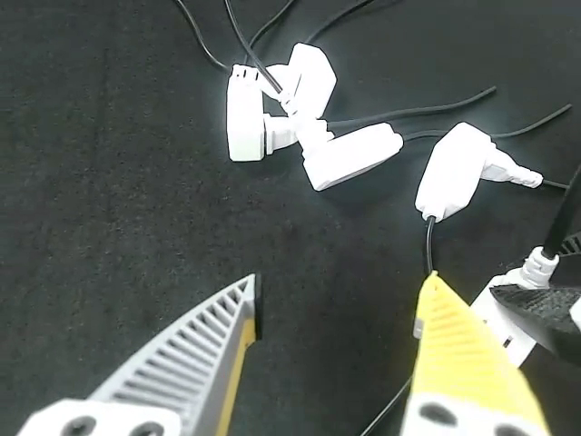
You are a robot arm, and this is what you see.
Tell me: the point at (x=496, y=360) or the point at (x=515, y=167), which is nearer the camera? The point at (x=496, y=360)
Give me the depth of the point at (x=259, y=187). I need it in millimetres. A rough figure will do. 245 mm
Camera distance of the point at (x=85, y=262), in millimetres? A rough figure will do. 222 mm
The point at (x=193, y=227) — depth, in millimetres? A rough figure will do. 232 mm
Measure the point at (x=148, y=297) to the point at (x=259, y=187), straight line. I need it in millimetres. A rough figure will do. 86 mm
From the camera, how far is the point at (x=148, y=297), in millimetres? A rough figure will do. 213 mm
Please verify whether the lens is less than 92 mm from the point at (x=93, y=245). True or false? False
